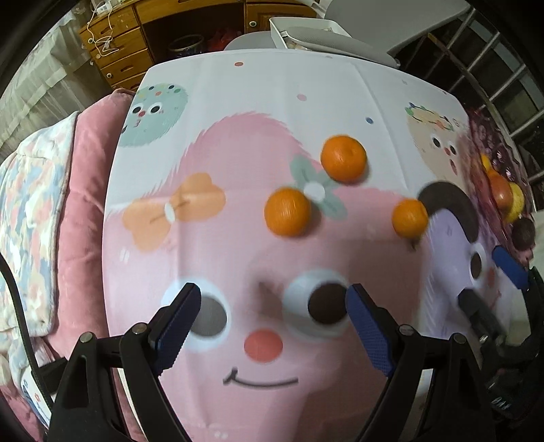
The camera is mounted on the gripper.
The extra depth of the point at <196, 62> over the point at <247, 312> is two inches.
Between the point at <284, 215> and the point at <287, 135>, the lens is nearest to the point at <284, 215>.
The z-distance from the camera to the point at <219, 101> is eight inches.
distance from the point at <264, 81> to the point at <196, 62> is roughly five inches
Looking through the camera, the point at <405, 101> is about nine inches away.
